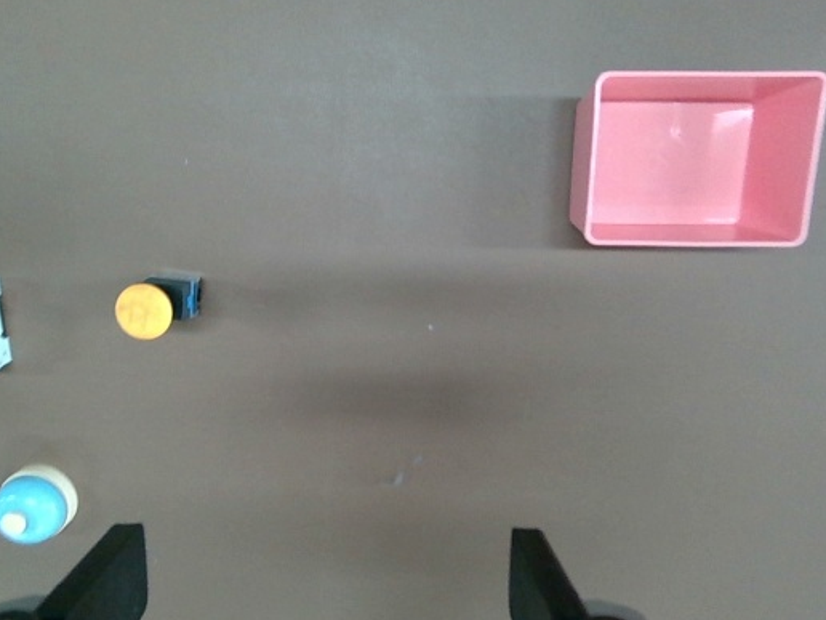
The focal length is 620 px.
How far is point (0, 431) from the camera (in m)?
0.53
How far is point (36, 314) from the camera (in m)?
0.51
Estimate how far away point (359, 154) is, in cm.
47.0
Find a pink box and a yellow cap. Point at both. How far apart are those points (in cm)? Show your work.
Pink box: at (689, 159), depth ≈ 46.0 cm
Yellow cap: at (141, 306), depth ≈ 42.4 cm
Difference in the image plane ≈ 41.0 cm
Depth difference = 46.0 − 42.4 = 3.6 cm
Distance = √(difference in the image plane² + depth difference²) = √(41.0² + 3.6²) = 41.2 cm
